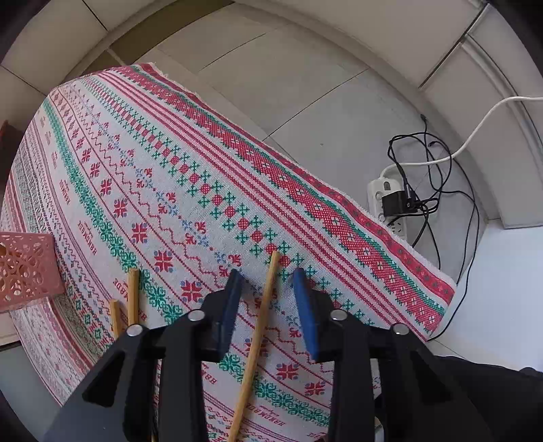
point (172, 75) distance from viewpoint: 427 millimetres
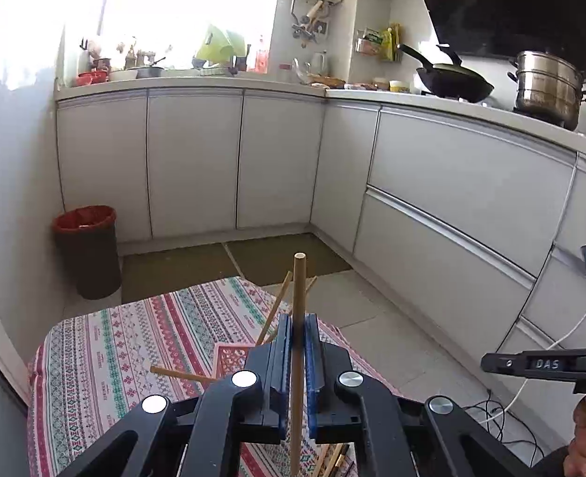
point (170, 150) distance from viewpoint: 1053 millimetres
